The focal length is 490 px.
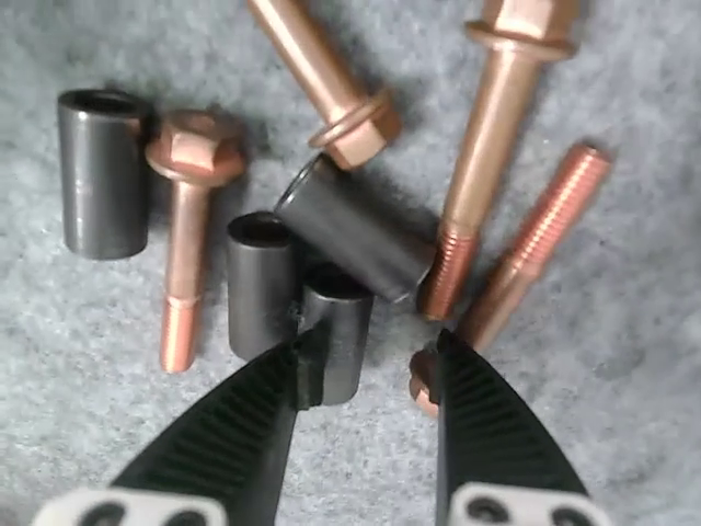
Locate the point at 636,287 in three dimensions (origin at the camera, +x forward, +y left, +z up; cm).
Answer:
(12.4, -6.9, -0.6)

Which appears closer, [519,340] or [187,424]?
[187,424]

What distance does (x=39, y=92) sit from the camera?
0.11 m

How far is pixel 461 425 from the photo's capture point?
9.4 centimetres

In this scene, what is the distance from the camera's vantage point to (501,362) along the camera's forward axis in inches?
5.48

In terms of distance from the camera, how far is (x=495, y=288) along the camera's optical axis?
0.12 m

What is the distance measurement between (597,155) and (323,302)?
0.219 ft

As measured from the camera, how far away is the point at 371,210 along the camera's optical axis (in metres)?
0.10

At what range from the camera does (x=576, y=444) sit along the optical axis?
15.4cm

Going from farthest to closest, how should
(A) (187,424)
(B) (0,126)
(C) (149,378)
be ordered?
1. (C) (149,378)
2. (B) (0,126)
3. (A) (187,424)

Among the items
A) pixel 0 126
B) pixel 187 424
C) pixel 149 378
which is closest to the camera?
pixel 187 424

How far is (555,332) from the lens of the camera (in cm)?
13.3

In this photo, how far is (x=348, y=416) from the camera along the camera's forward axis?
0.16m

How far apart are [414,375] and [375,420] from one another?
3.3 cm

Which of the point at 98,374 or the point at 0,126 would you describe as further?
the point at 98,374

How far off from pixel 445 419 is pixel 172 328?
0.07m

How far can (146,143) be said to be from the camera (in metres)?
0.11

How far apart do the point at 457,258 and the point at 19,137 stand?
0.349 feet

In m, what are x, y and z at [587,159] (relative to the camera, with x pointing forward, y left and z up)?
(0.103, -0.047, 0.022)

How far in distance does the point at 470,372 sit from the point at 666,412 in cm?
7.7

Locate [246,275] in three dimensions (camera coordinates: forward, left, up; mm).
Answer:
(112, 26, -3)

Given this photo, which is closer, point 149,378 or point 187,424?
point 187,424

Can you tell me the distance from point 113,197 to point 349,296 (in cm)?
5.6
